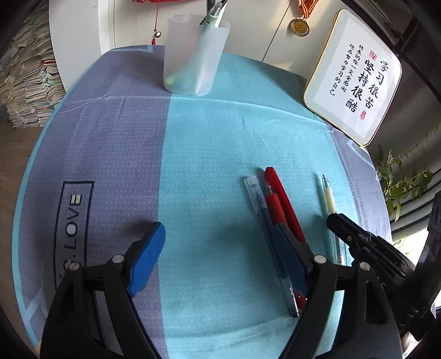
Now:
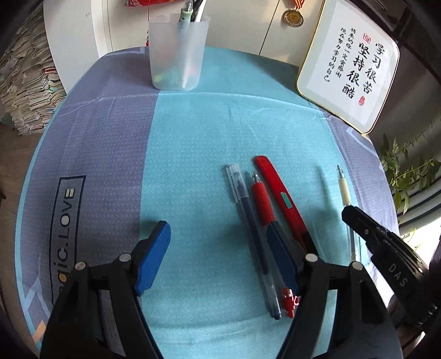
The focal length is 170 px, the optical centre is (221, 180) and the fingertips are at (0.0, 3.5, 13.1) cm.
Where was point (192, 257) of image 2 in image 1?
[213, 267]
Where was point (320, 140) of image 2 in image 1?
[324, 152]
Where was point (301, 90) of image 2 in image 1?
[307, 102]
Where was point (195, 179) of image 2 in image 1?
[214, 190]
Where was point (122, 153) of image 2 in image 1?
[135, 159]
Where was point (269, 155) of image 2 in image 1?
[281, 167]
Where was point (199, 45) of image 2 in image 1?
[216, 51]
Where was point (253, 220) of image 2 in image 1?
[271, 231]
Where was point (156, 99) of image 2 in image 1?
[169, 102]
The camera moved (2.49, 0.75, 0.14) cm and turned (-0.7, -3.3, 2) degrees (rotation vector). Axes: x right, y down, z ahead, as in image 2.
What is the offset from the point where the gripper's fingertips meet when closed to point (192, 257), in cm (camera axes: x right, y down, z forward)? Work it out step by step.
Same point in image 1: (213, 267)
Lens distortion: small
Without the rotation = (213, 267) rotated by (0.7, 3.3, -2) degrees = (226, 264)
Shift in x = 226 − 192 = 34 px
Pixels from centre = 226 − 221 = 5 px
Depth = (focal length × move right − pixels from centre × move ahead) ÷ shift = (170 × 2.49 − 5 × 0.14) ÷ 34 = (423.3 − 0.7) ÷ 34 = 422.6 ÷ 34 = 12.4 cm
Right of the camera ≈ -2.3 cm
Down from the camera ≈ 6.1 cm
Offset = (right, down, depth) − fingertips = (-2.3, 6.1, 12.4) − (0.0, 3.5, 13.1) = (-2.3, 2.6, -0.7) cm
Between the fingers? no
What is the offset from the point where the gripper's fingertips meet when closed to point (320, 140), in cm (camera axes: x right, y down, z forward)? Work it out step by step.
Same point in image 1: (324, 152)
Lens distortion: too large to triangulate
Depth ≈ 20.1 cm
Right of the camera ≈ 13.6 cm
Down from the camera ≈ -5.5 cm
Offset = (right, down, depth) − fingertips = (13.6, -5.5, 20.1) − (0.0, 3.5, 13.1) = (13.6, -9.0, 7.0) cm
Between the fingers? no
